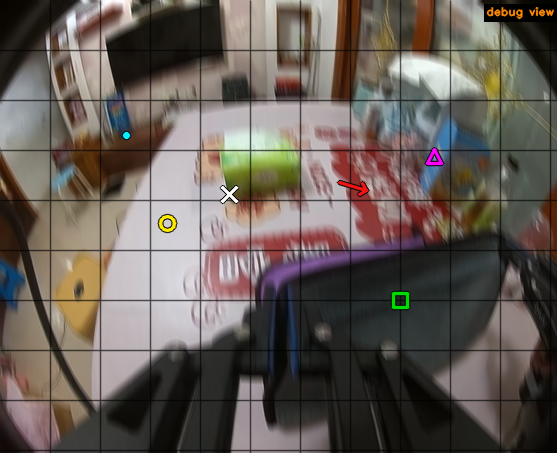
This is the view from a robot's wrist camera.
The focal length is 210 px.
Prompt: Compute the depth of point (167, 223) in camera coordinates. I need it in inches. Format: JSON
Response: {"answer_in": 13.5}

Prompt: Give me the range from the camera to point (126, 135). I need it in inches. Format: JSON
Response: {"answer_in": 60.1}

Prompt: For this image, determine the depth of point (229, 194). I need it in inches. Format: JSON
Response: {"answer_in": 14.5}

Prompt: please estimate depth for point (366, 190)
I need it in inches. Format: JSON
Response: {"answer_in": 15.5}

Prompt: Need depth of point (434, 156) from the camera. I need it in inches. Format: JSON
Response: {"answer_in": 13.7}

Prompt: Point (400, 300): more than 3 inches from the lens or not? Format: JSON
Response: {"answer": true}

